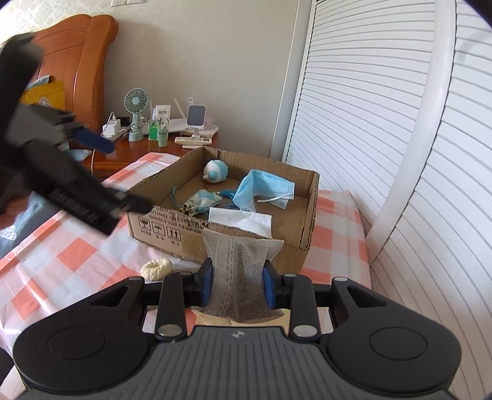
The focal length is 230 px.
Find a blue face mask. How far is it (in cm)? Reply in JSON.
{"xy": [264, 187], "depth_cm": 41.2}
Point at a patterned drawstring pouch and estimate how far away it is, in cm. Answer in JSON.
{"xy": [201, 200], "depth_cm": 36.6}
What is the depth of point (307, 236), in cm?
25.9
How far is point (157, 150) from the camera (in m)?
0.757
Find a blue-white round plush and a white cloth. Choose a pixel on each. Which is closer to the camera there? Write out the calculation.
Blue-white round plush: at (215, 171), depth ≈ 43.8 cm
White cloth: at (240, 220), depth ≈ 35.0 cm
Depths: 35.0 < 43.8
Closer: white cloth
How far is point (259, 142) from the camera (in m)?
1.098
